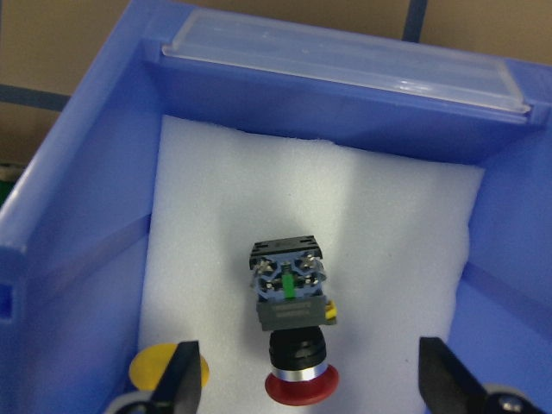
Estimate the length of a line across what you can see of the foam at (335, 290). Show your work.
True size ≈ 16.9 cm
Opposite edges: (147, 258), (452, 310)
Size in the image = √((452 − 147)² + (310 − 258)²) = 309 px
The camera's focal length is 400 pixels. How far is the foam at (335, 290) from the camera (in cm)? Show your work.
Depth = focal length × true size / size in the image = 400 × 16.9 / 309 = 21.9 cm
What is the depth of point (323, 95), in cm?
17.2
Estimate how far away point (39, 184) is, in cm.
11.7
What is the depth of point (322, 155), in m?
0.206
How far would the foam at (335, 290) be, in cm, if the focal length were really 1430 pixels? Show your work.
Depth = focal length × true size / size in the image = 1430 × 16.9 / 309 = 78.2 cm
